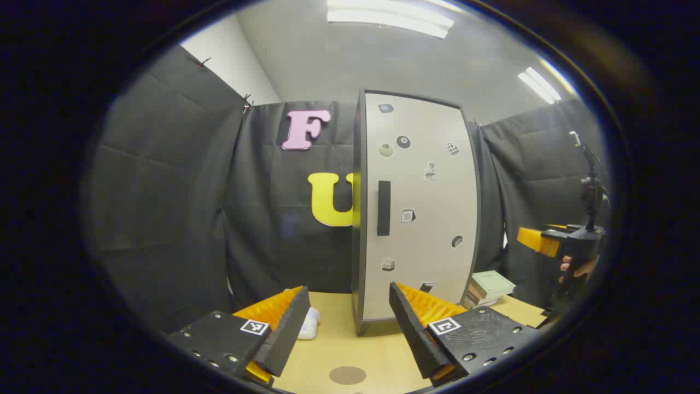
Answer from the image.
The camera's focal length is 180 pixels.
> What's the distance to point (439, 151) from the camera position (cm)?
50.5
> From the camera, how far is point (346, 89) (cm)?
205.6
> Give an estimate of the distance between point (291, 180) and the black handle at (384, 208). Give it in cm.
69.5
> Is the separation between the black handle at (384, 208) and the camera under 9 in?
no
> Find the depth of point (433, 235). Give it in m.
0.485
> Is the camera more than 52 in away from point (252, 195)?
no
